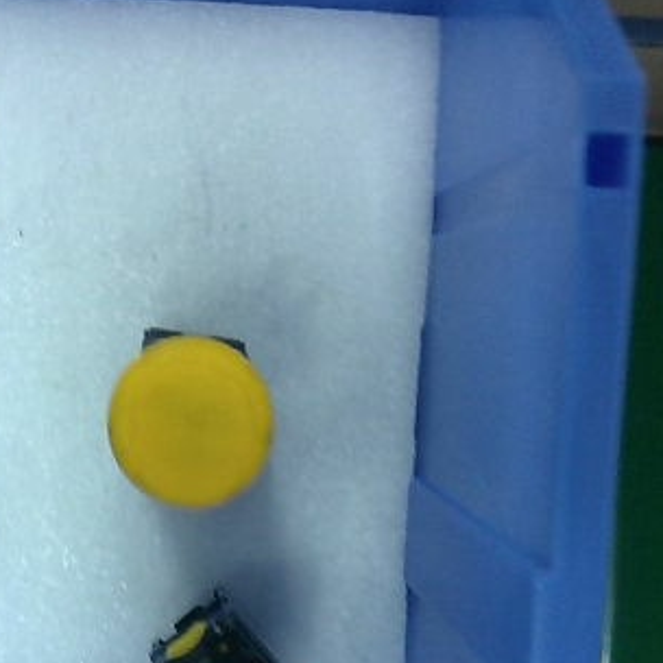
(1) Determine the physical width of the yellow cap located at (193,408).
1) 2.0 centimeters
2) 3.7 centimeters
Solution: 2
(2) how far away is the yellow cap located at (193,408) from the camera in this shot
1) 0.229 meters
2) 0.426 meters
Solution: 1
